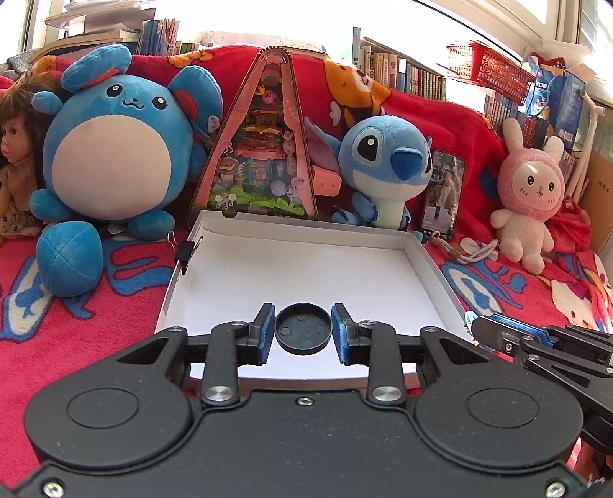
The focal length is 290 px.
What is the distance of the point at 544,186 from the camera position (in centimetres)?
41.1

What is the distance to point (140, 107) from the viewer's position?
25.0 centimetres

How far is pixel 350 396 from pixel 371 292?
0.276m

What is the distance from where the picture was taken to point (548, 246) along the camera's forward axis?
1.490 ft

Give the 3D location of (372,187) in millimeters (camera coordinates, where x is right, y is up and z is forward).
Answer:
(92, 72, 373)

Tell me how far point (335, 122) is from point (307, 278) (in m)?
0.253

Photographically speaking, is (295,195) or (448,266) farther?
(448,266)

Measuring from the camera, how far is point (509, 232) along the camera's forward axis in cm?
47.9

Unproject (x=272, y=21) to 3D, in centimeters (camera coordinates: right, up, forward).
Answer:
(-6.9, 46.9, 47.7)

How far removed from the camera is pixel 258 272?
0.316 meters

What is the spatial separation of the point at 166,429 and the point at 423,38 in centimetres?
74.0

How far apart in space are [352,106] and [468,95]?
308mm

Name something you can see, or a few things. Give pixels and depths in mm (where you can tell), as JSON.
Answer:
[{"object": "black binder clip", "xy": [187, 251], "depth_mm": 269}, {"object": "doll", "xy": [13, 172]}, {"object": "triangular toy house", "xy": [264, 153], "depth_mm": 340}, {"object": "shallow white cardboard box", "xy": [299, 268], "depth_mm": 337}, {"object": "round black cap", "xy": [304, 330]}]

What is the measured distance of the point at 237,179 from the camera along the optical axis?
35.2cm

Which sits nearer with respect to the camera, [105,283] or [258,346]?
[258,346]

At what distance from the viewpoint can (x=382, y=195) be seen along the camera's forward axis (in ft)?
1.252

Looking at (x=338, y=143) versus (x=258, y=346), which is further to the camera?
(x=338, y=143)

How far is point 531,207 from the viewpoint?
0.441m
